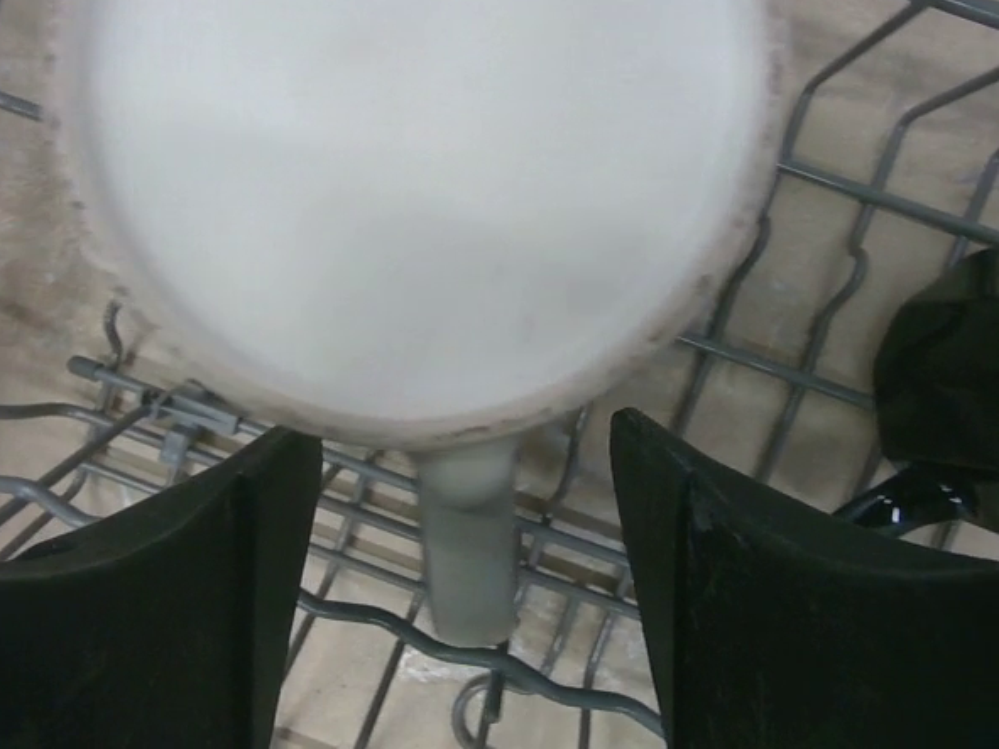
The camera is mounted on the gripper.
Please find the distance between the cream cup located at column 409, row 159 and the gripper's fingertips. Something like 76 millimetres.
